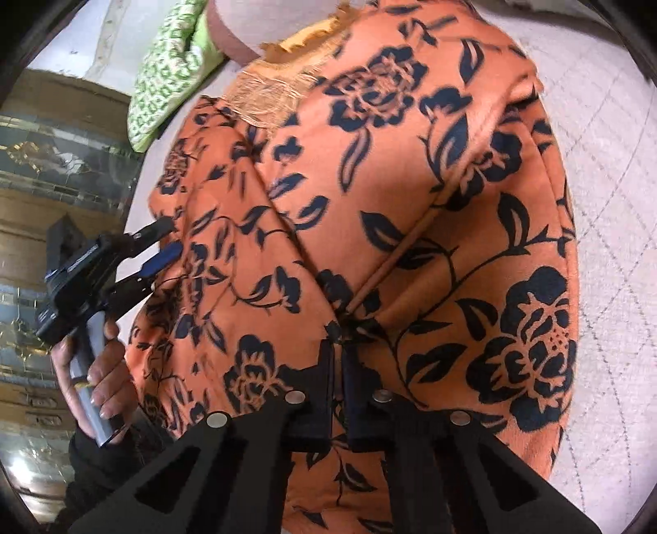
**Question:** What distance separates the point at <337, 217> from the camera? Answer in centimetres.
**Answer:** Approximately 13.4 cm.

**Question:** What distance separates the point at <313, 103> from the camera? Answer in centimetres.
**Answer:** Approximately 14.3 cm.

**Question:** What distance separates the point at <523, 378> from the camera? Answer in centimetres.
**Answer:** Approximately 8.0 cm.

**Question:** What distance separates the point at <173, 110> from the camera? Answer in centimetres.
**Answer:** Approximately 44.8 cm.

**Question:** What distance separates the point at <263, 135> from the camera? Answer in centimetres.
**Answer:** Approximately 20.6 cm.

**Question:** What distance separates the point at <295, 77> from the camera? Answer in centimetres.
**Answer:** Approximately 19.7 cm.

